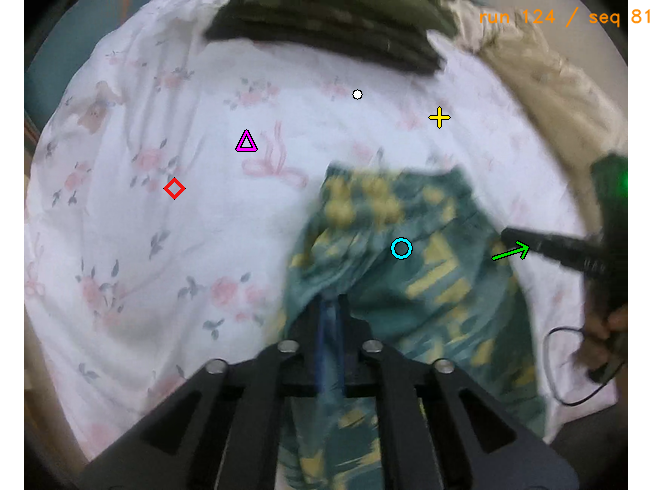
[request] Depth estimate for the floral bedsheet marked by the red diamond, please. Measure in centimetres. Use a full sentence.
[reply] The floral bedsheet marked by the red diamond appears at a camera distance of 14.6 cm.
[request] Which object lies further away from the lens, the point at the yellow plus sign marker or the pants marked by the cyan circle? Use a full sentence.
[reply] In this photo, of the point at the yellow plus sign marker and the pants marked by the cyan circle, the more distant one is the point at the yellow plus sign marker.
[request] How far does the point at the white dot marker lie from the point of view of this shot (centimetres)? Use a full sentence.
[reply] From the viewpoint of this photo, the point at the white dot marker is 22.7 cm away.
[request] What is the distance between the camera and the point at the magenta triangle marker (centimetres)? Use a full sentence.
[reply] The camera sees the point at the magenta triangle marker at a depth of 17.4 cm.
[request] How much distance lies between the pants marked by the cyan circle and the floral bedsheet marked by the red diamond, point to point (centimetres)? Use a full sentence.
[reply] The vector from the pants marked by the cyan circle to the floral bedsheet marked by the red diamond has a length of 17.0 cm.
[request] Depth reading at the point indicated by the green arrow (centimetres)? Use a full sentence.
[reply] The point indicated by the green arrow is at a depth of 16.4 cm.
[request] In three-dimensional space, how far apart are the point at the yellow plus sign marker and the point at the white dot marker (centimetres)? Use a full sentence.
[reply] The distance from the point at the yellow plus sign marker to the point at the white dot marker is 12.5 cm.
